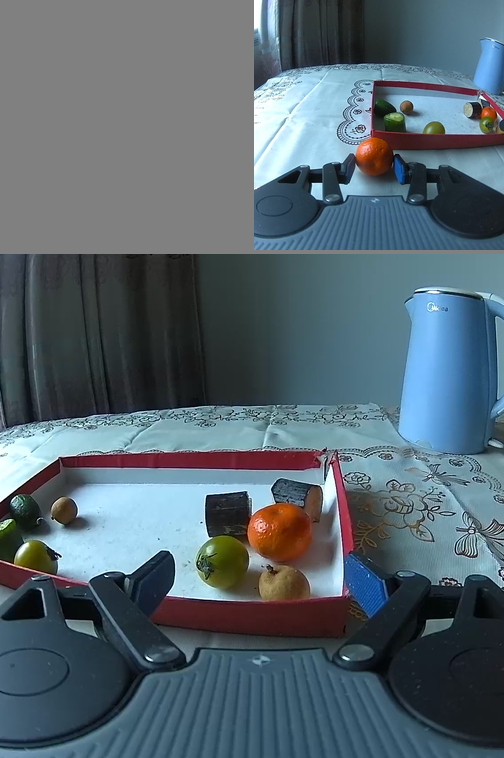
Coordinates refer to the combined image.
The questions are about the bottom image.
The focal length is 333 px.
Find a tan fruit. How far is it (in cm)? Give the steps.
Location: (284, 582)
Endpoints: (258, 583), (309, 583)
Span in pixels = 309 - 258 = 51 px
Actual span ≈ 2.9 cm
Depth = focal length × actual span / span in pixels = 333 × 2.9 / 51 = 18.9 cm
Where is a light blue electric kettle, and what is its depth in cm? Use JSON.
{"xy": [458, 373], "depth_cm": 36.5}
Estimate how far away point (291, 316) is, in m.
1.084
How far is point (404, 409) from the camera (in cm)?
46.1
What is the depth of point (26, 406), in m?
0.736
